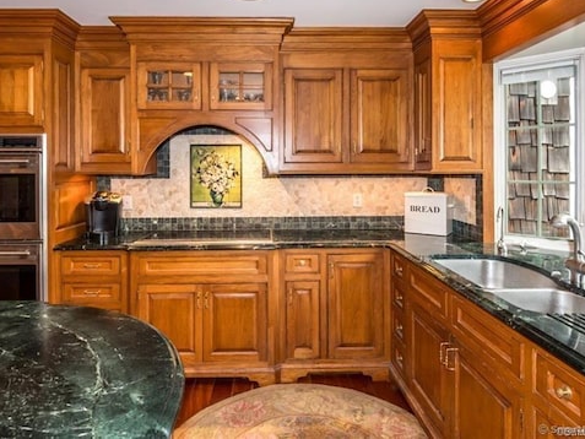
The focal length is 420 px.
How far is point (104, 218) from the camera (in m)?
3.107
